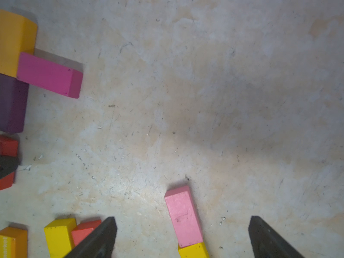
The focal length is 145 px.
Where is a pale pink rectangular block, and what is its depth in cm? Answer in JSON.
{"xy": [184, 208], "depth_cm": 16.0}
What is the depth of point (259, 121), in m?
0.16
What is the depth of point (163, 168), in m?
0.17
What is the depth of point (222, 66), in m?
0.15
